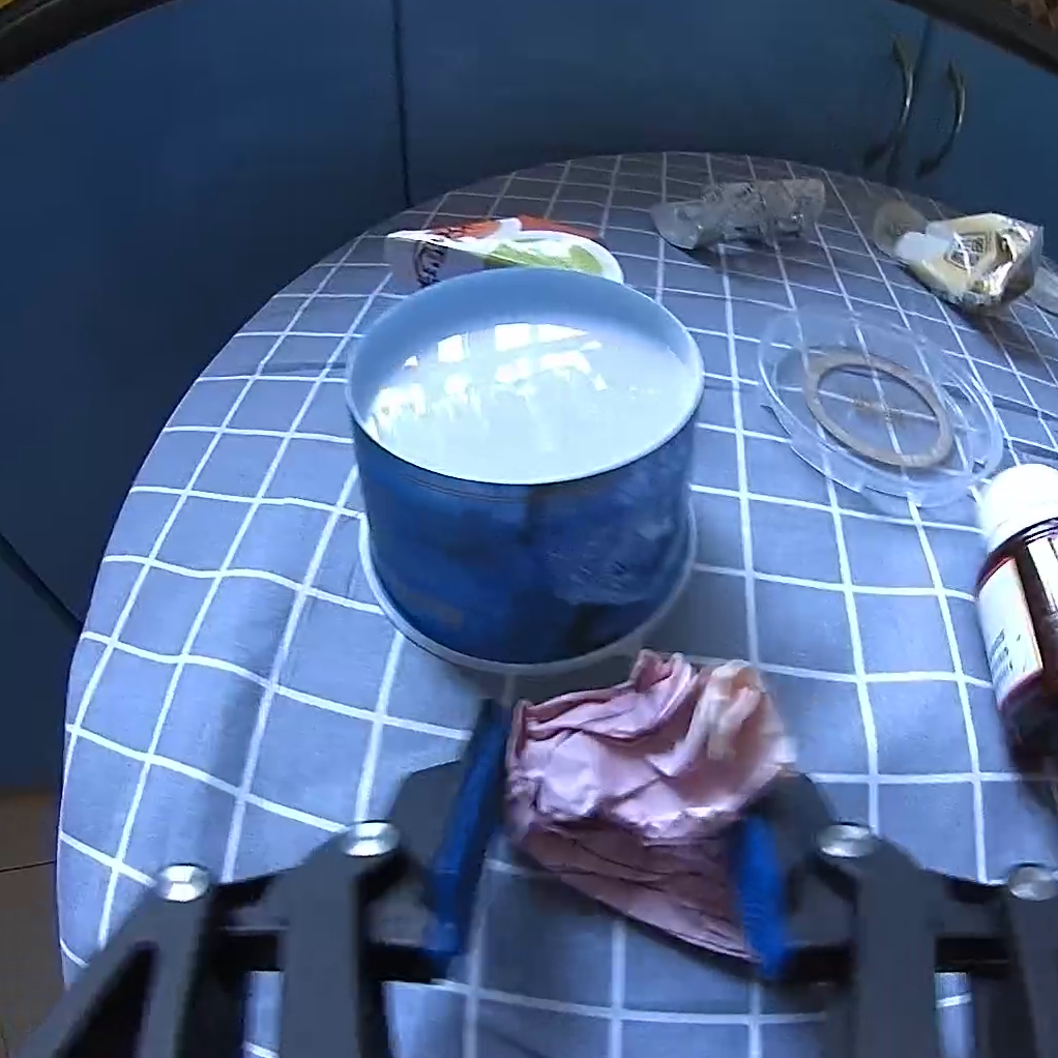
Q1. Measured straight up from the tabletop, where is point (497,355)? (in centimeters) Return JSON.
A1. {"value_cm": 4.6}

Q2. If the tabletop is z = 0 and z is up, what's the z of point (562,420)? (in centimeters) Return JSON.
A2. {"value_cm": 4.8}

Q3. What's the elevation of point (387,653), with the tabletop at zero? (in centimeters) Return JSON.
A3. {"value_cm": 0.0}

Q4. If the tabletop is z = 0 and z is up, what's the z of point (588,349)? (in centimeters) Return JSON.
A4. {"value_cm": 4.8}

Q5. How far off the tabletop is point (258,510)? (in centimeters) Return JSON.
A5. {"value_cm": 0.0}

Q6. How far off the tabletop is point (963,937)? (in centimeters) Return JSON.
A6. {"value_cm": 5.1}

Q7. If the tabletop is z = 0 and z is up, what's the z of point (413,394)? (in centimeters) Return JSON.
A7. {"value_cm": 4.6}

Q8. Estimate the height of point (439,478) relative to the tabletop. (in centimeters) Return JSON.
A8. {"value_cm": 4.9}

